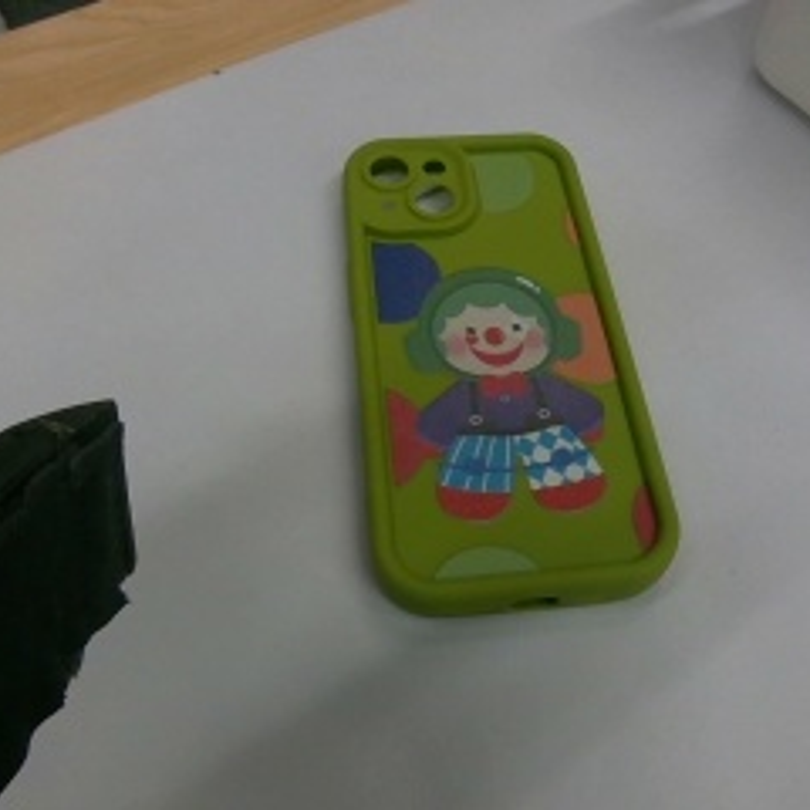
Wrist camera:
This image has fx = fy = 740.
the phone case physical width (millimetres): 73
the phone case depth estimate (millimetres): 178
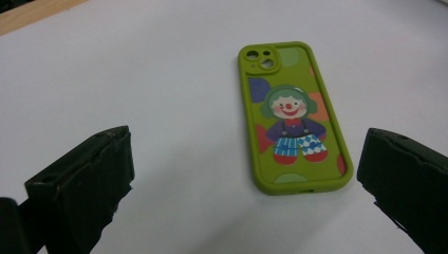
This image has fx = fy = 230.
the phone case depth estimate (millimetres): 181
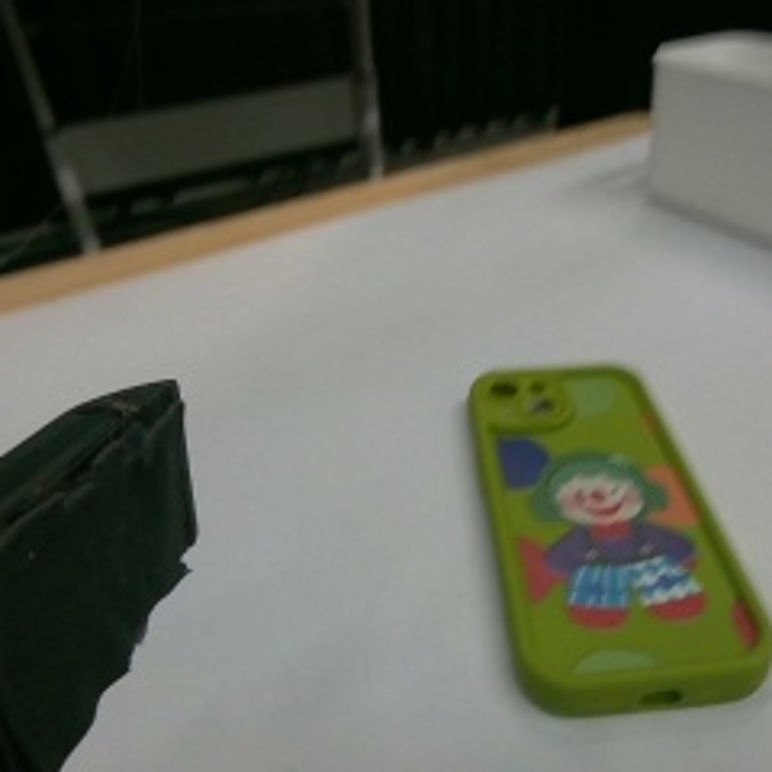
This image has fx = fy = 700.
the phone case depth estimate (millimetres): 205
